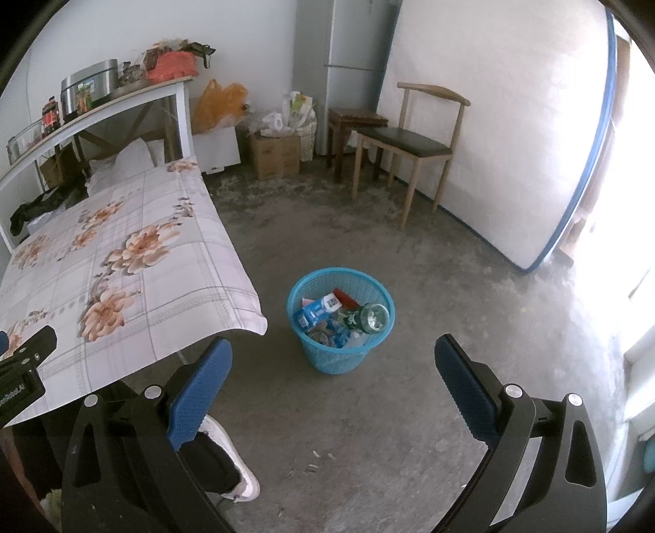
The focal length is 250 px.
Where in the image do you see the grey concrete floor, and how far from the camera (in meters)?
(430, 328), 0.802 meters

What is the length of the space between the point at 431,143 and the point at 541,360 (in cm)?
109.0

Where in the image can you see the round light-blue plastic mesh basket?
(342, 356)

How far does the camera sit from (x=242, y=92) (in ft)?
4.602

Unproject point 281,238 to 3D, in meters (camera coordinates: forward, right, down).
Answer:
(1.080, -0.232, -0.134)

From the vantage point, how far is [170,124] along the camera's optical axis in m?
1.141

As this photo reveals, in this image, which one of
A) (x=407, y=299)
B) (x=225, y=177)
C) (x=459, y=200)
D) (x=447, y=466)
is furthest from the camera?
(x=225, y=177)

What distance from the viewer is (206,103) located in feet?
4.005

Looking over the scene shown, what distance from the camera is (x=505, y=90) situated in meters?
0.783

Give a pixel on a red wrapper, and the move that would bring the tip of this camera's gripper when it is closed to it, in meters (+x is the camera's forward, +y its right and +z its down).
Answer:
(344, 297), offset (0.555, 0.025, 0.039)

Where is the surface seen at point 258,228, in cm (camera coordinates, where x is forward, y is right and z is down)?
(112.0, -35.3, -18.7)

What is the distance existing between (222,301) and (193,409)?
0.194 metres

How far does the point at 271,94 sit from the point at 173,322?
86.39 inches

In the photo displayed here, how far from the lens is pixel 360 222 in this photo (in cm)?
121.4

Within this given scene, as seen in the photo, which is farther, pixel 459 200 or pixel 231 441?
pixel 459 200

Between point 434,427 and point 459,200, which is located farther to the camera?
point 459,200

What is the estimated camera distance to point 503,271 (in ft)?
3.434

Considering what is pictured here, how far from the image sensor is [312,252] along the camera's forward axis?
1.027m

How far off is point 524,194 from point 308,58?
1742 mm

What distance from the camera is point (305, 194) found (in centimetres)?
138.0
